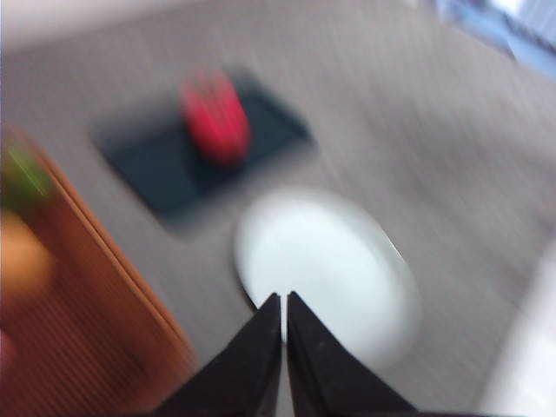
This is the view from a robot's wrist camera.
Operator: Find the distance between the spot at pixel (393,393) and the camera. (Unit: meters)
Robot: about 0.072 m
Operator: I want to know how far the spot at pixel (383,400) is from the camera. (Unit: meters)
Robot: about 0.069 m
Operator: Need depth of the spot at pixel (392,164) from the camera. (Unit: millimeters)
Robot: about 577 mm
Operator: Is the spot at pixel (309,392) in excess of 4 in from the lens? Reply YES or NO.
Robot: NO
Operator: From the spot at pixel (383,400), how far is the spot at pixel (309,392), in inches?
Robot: about 0.7 in
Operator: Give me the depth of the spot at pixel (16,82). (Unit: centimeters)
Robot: about 51.6 cm
